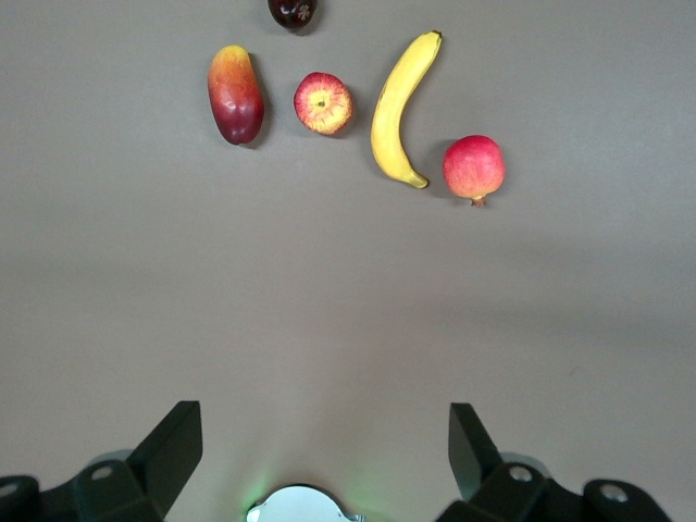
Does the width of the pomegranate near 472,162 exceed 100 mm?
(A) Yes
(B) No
B
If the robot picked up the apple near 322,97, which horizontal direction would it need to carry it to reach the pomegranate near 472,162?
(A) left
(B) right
B
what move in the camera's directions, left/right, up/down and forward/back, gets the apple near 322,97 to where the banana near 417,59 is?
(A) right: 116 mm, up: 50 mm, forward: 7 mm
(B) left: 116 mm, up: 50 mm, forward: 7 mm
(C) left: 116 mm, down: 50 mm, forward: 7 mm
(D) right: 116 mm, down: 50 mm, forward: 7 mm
A
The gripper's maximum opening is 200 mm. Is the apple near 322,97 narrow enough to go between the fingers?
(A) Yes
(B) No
A
